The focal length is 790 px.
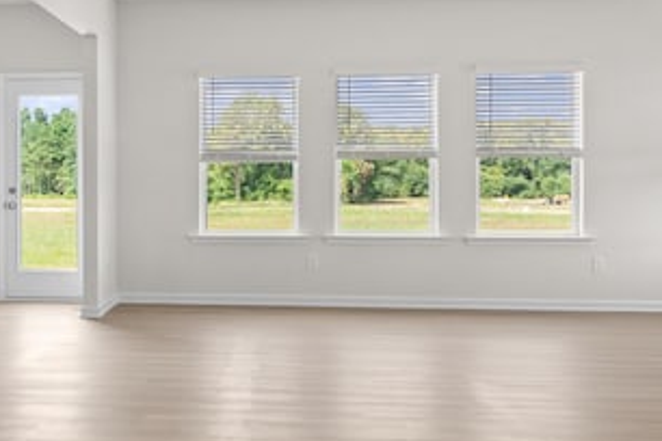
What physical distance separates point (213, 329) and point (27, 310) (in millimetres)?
1877

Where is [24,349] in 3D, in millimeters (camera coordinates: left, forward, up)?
(2111, 5238, -897)

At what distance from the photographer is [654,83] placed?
747 cm

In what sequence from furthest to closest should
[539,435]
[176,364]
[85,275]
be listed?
1. [85,275]
2. [176,364]
3. [539,435]

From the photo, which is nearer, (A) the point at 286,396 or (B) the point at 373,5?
(A) the point at 286,396

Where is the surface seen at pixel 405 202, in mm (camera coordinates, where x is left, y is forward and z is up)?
(-658, 7486, 179)

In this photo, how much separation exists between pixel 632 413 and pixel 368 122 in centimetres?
380

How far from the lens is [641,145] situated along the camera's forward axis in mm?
7508

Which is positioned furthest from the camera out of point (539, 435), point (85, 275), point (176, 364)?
point (85, 275)

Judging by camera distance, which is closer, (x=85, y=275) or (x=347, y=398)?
(x=347, y=398)

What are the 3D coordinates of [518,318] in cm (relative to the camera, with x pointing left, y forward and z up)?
(-153, 707, -82)

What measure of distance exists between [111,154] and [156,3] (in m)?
1.51

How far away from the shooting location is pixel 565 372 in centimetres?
513

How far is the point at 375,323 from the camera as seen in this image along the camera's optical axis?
260 inches

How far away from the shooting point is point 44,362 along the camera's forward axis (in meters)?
4.88

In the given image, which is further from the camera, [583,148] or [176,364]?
[583,148]

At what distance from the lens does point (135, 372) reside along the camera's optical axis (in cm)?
468

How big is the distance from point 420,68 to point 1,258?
4.32 metres

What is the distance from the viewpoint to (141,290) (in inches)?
286

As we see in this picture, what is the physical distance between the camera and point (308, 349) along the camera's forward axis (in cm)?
552

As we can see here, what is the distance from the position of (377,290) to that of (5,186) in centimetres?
363

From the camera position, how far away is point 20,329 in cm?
590

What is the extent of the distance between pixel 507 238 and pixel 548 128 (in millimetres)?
1070
